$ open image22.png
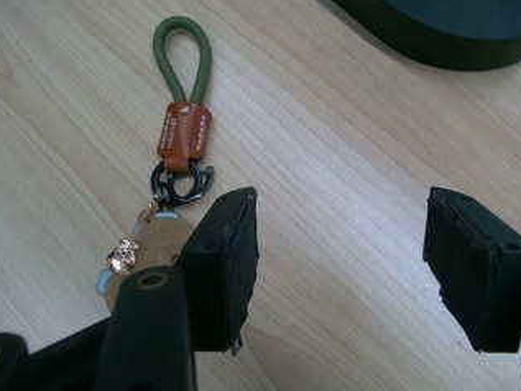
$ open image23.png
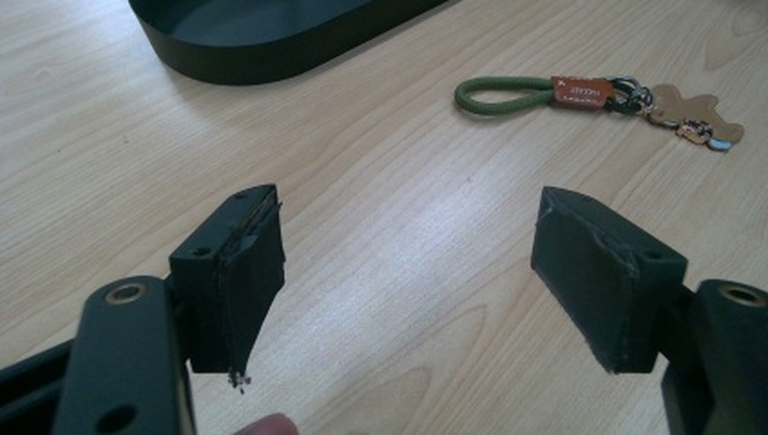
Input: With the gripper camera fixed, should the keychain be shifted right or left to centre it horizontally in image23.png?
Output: Left.
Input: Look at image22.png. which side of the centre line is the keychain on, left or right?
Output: Left.
